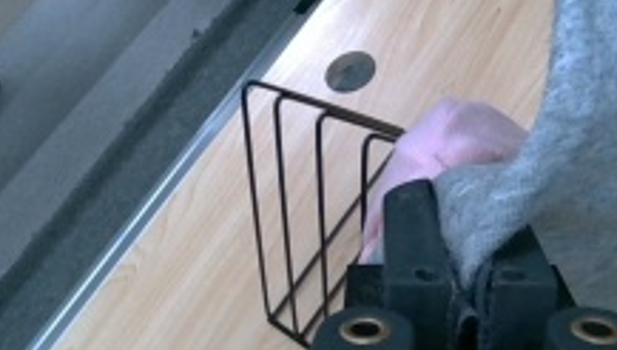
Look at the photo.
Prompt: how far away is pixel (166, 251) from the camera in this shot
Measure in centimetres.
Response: 55 centimetres

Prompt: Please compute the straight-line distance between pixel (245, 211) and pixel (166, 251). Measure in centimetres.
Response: 8 centimetres

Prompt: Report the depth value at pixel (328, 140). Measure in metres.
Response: 0.55 metres

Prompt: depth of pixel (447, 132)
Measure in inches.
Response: 11 inches

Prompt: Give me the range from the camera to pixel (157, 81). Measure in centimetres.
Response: 160 centimetres

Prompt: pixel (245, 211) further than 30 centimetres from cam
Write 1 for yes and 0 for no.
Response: 1

